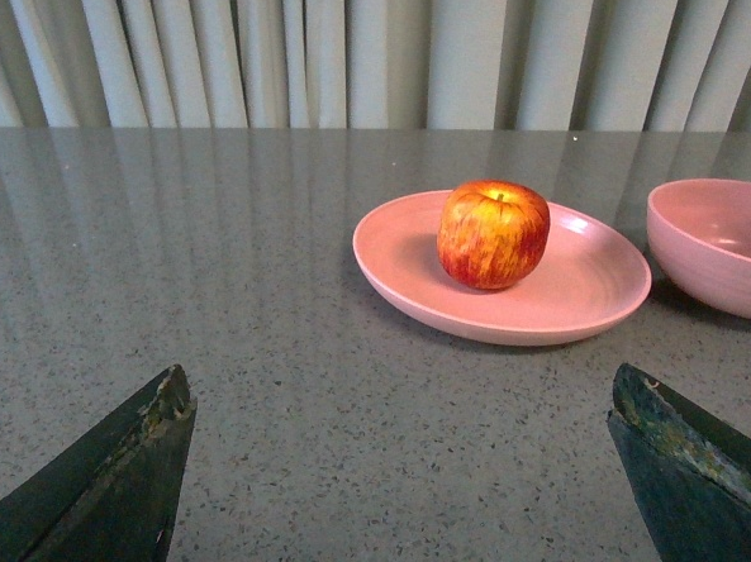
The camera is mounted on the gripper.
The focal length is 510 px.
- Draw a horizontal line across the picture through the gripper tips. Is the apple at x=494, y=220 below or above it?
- Above.
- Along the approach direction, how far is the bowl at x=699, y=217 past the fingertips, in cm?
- 26.9 centimeters.
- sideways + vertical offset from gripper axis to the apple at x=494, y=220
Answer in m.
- Right by 0.079 meters and down by 0.058 meters.
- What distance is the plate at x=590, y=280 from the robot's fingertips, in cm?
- 29.2 centimeters.
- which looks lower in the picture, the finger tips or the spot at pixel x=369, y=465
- The spot at pixel x=369, y=465.
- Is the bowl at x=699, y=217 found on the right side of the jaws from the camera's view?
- Yes.
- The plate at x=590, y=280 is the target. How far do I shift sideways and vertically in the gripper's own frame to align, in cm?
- Right by 15.9 centimeters and down by 11.3 centimeters.
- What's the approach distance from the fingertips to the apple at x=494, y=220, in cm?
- 19.6 centimeters.
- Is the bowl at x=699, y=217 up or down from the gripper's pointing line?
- Down.
